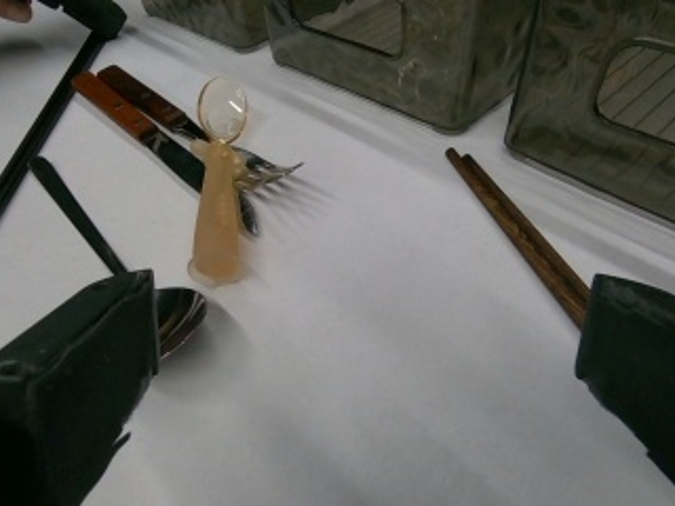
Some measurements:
The range from the camera to the dark spoon located at 174,317 is 0.158 m.
The range from the camera to the point at 555,336 is 0.154 m.
The range from the camera to the point at 551,211 is 0.192 m.
